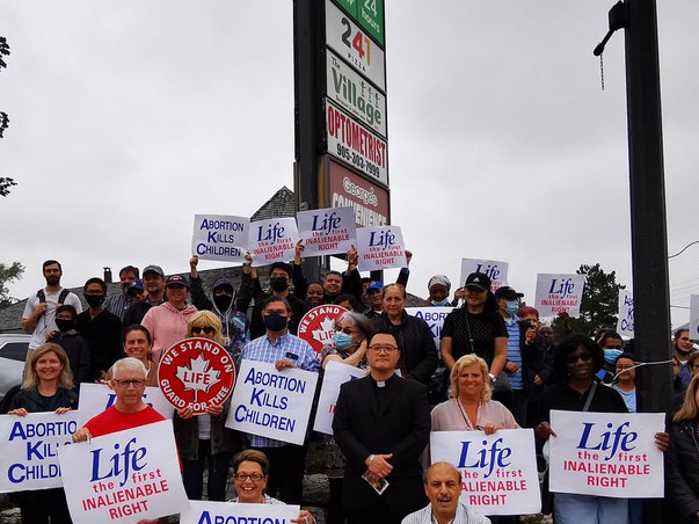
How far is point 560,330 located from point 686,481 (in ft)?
119

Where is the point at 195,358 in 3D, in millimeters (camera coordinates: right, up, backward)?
(-1226, -777, -4843)

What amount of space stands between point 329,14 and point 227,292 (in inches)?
223

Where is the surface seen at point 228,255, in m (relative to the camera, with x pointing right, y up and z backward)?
(-1.68, 0.05, -8.63)

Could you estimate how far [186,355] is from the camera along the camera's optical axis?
4.84m

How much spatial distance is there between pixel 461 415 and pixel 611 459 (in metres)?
0.99

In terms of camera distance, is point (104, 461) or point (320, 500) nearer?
point (104, 461)

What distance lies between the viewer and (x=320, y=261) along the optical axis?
9534 millimetres

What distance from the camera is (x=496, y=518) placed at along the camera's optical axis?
4.20 m

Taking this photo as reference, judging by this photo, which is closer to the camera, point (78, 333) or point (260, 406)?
point (260, 406)

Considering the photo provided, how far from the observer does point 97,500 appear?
3596 millimetres

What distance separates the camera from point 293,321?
6768mm

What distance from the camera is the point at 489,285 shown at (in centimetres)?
563

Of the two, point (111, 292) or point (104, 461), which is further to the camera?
point (111, 292)

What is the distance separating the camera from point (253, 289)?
6.87 metres

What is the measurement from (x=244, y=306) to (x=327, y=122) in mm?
4058

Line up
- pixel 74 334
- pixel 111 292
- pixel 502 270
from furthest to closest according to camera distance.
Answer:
pixel 502 270, pixel 111 292, pixel 74 334

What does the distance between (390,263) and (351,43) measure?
4165 millimetres

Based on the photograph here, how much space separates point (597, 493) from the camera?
4062 millimetres

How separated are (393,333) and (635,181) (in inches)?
90.5

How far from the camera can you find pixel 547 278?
37.6ft

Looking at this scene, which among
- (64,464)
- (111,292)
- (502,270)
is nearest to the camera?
(64,464)

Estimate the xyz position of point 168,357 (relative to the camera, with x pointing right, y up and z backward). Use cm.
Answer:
(-144, -77, -483)
